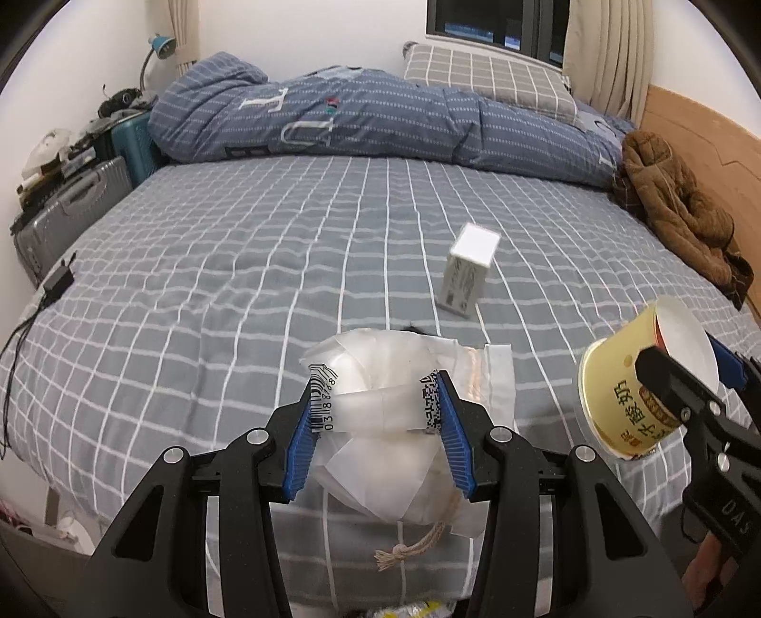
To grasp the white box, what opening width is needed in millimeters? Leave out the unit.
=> 38
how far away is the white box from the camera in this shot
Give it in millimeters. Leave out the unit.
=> 257
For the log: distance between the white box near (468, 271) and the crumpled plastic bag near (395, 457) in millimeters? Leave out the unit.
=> 197
